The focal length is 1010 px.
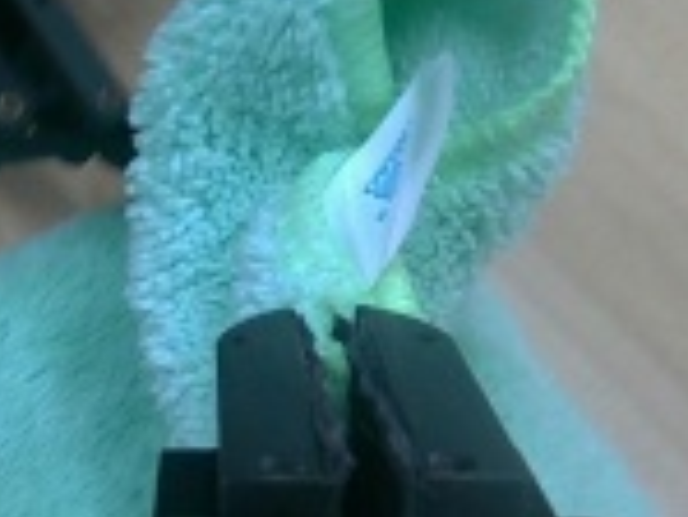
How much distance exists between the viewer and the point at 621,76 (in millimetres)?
255

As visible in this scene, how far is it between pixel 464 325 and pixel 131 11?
137 mm

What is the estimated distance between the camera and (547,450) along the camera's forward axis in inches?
7.77

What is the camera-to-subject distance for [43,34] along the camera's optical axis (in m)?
0.192

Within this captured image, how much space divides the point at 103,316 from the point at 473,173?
0.370ft

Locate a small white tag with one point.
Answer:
(394,173)

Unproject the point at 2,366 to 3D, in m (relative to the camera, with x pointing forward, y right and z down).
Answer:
(0.215, -0.076, 0.024)

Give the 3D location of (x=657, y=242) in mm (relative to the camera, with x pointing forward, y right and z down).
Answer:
(226, 67, -3)

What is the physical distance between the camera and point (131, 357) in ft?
0.704

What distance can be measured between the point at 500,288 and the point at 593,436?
0.039 metres

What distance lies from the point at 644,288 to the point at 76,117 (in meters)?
0.123

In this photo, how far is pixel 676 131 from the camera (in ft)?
0.799

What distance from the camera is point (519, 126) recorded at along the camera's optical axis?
0.139m

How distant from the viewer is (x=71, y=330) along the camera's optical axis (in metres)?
0.220

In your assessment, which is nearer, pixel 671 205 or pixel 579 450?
pixel 579 450

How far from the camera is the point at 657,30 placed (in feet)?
0.865

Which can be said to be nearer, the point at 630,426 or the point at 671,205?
the point at 630,426
